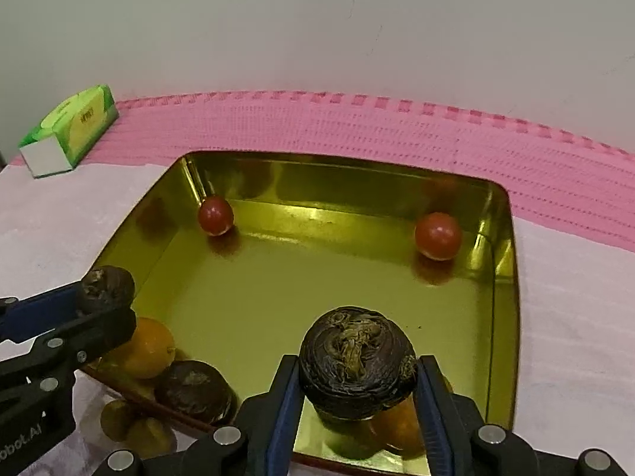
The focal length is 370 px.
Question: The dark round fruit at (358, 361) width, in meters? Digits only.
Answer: 0.036

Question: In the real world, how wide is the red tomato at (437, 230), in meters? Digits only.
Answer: 0.029

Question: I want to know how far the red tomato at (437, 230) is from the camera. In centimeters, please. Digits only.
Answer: 22.0

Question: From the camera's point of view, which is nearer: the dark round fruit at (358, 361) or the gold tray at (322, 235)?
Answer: dark round fruit

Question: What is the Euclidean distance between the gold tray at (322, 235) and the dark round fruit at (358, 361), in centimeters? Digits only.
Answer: 15.8

